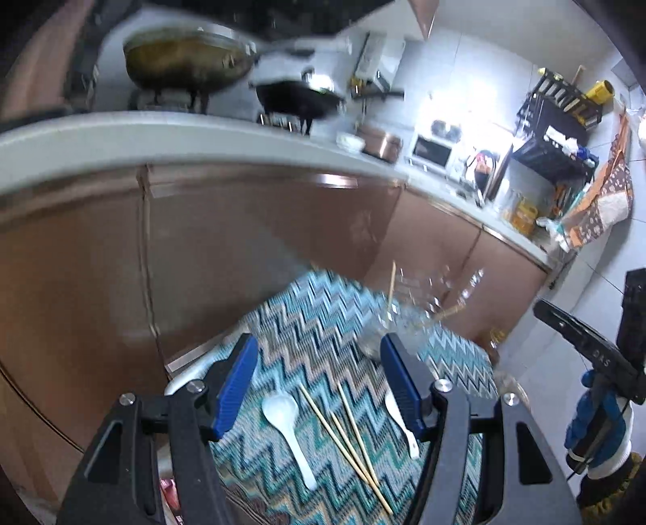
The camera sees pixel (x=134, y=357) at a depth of 290mm.
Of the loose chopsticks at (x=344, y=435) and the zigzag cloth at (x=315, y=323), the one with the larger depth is the zigzag cloth.
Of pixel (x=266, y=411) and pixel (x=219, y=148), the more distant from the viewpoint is pixel (x=266, y=411).
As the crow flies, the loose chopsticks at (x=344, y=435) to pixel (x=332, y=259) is 569mm.
